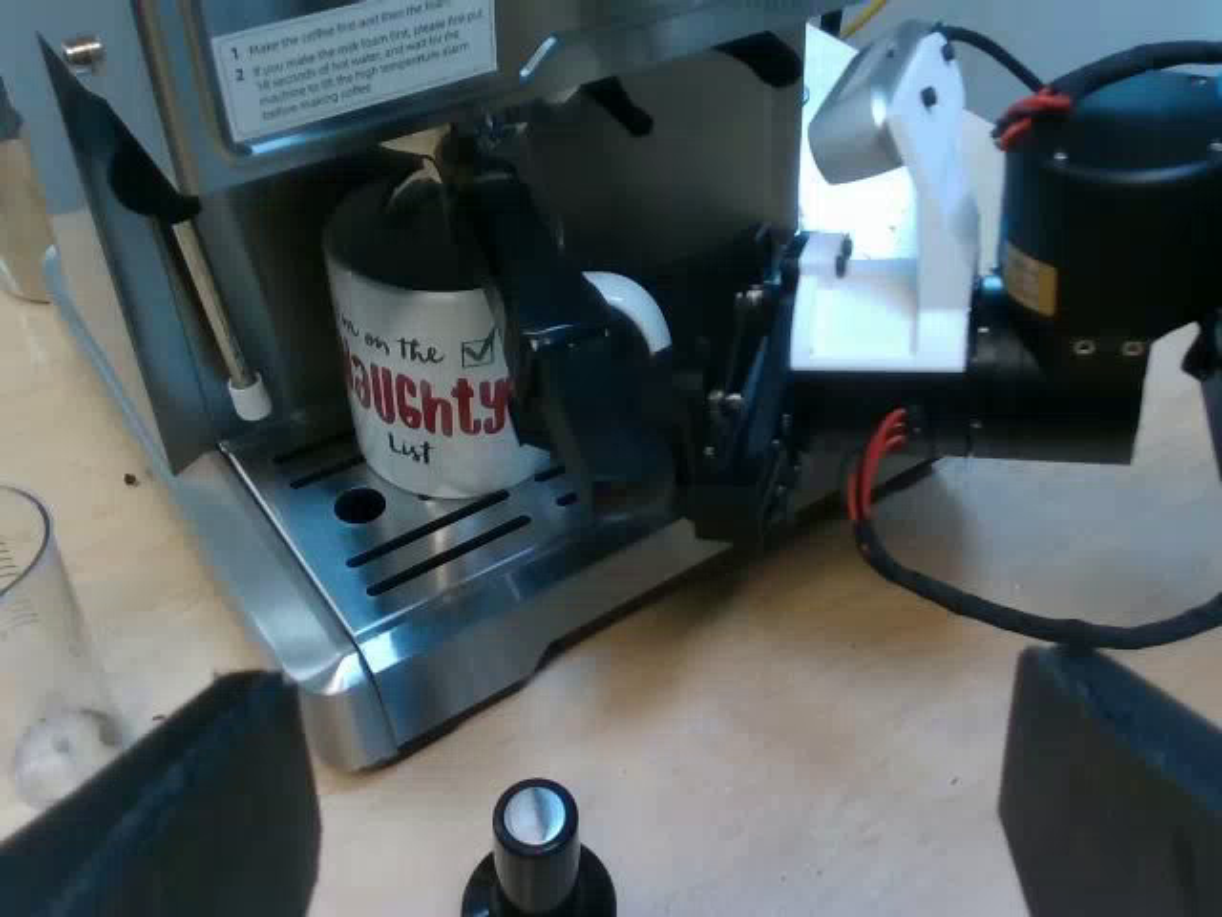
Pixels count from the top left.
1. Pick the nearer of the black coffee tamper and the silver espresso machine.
silver espresso machine
